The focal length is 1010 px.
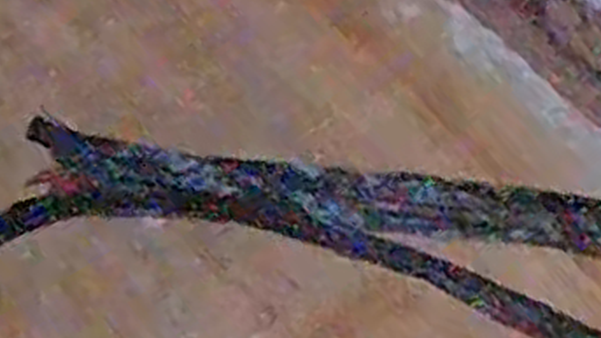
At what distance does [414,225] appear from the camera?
0.493 metres

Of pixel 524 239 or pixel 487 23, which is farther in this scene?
pixel 487 23

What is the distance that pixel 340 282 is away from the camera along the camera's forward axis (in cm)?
48.1

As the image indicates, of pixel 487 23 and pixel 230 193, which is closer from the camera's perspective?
pixel 230 193

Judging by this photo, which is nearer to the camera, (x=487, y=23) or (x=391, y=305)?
(x=391, y=305)

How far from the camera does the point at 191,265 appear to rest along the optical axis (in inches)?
18.89

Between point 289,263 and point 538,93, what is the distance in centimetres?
17.3

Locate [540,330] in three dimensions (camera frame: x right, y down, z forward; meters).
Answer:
(0.108, 0.072, 0.463)

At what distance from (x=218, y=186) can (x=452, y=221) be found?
0.378 feet

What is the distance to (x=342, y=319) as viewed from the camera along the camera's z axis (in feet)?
1.548

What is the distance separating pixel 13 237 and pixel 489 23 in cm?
29.0

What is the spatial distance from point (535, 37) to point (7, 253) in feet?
0.992

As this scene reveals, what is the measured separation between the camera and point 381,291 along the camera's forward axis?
18.87 inches

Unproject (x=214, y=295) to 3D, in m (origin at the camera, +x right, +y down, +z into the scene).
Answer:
(-0.040, 0.059, 0.472)

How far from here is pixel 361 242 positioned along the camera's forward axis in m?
0.492

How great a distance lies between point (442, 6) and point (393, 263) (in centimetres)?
17.9

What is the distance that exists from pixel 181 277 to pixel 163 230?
26 mm

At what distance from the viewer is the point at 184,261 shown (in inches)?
18.91

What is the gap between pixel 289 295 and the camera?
1.562 ft

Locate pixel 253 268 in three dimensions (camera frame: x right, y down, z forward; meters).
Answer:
(-0.023, 0.047, 0.482)

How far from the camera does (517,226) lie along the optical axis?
491 millimetres
